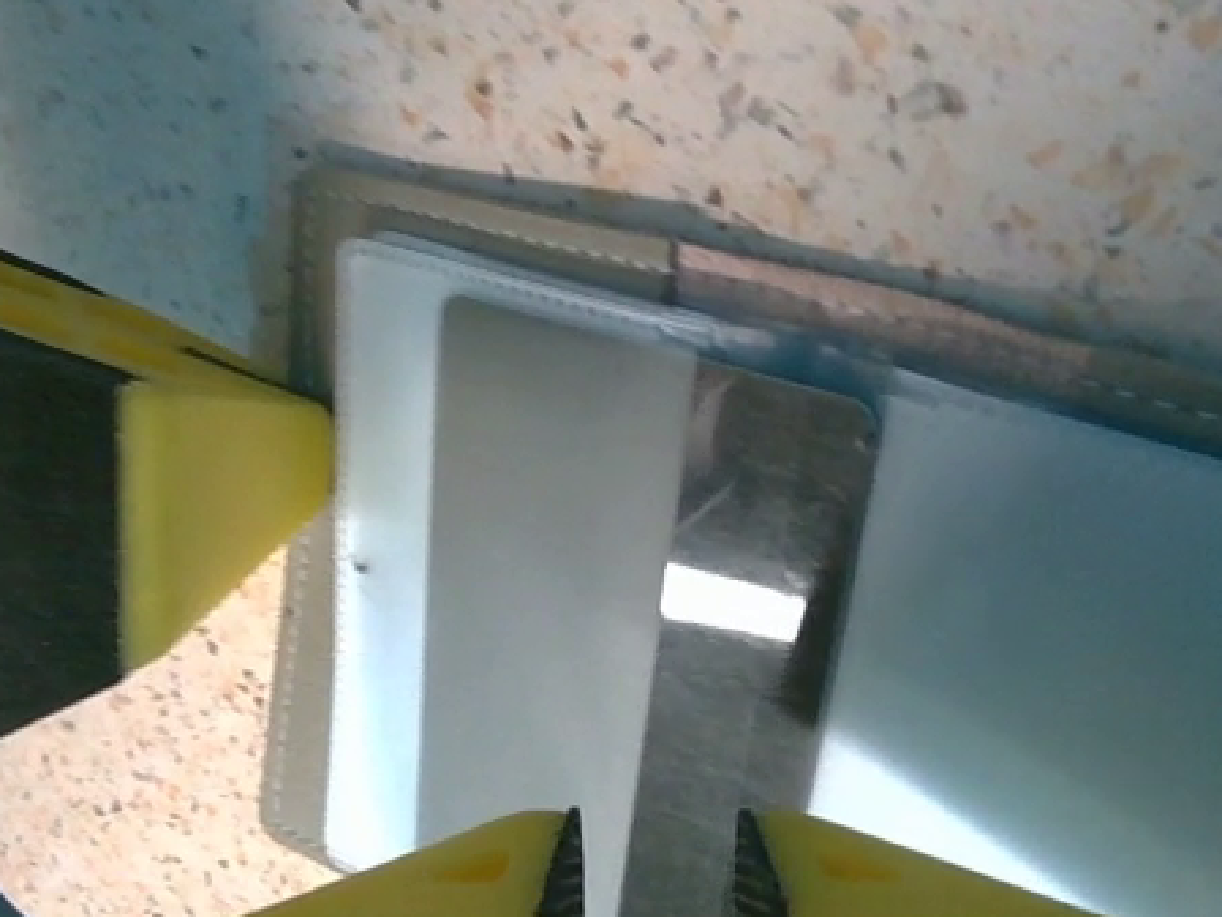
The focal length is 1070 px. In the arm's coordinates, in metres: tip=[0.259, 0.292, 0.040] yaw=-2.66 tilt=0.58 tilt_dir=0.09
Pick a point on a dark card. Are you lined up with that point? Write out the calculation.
Dark card: at (749, 624)
Where the gripper would land: (807, 713)
Gap right in the image ≈ -0.007 m
Gap up in the image ≈ 0.009 m
Image right, in the arm's axes = (cos(yaw), sin(yaw)) = (cos(-2.66), sin(-2.66)) = (-0.886, -0.463)
Image up, in the arm's axes = (-sin(yaw), cos(yaw)) = (0.463, -0.886)
Move = gap right × image right + gap up × image up = -0.007 × (-0.886, -0.463) + 0.009 × (0.463, -0.886) = (0.010, -0.005) m
Target = tip + move = (0.259, 0.292) + (0.010, -0.005) = (0.269, 0.287) m
Length of the move = √(0.010² + (-0.005)²) = 0.011 m
Lined up (within 0.02 m)? 0.011 < 0.02, so yes
